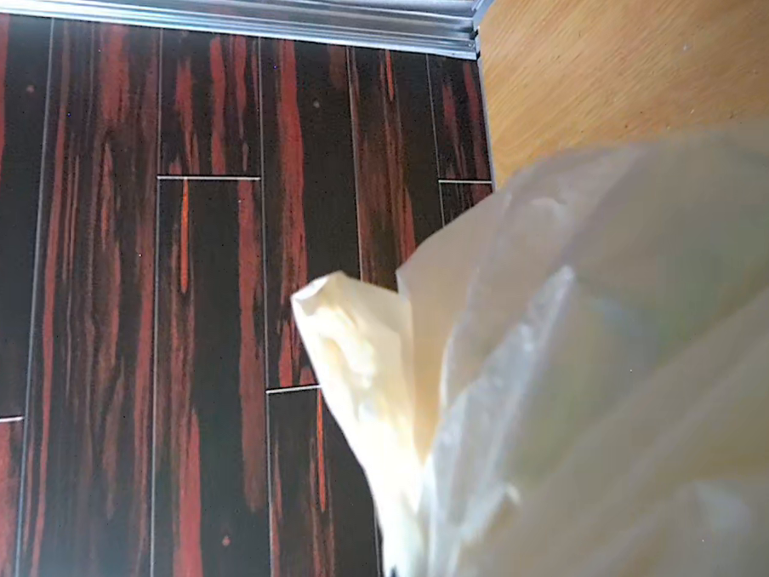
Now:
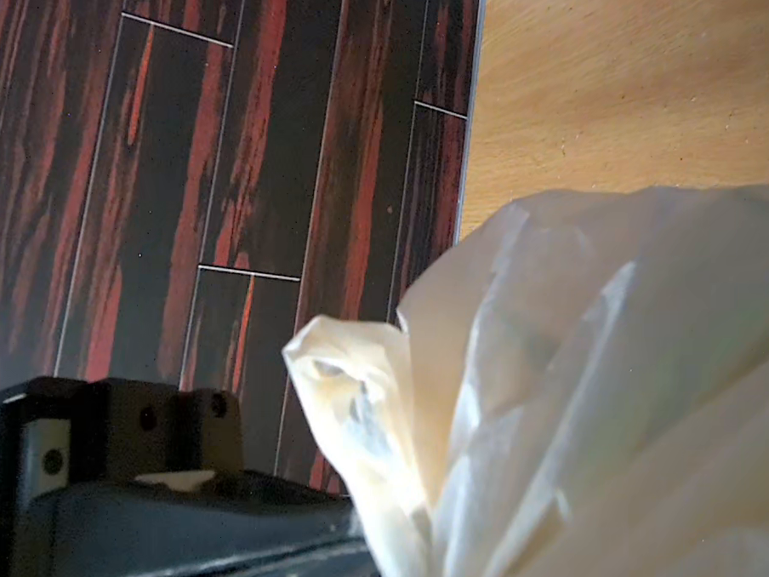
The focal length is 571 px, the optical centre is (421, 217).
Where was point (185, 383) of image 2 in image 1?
[274, 511]
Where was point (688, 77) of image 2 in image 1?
[682, 92]
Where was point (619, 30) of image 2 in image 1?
[607, 64]
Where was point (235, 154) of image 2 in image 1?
[280, 276]
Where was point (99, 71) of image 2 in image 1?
[146, 234]
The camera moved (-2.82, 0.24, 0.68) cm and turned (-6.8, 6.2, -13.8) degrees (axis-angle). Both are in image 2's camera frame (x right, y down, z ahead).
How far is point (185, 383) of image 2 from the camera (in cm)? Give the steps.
In image 1: (274, 511)
Lens distortion: small, but non-square pixels can throw off triangulation
Depth ≈ 60.3 cm
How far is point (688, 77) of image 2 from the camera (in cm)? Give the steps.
In image 1: (682, 92)
Lens distortion: small, but non-square pixels can throw off triangulation
Depth ≈ 39.4 cm
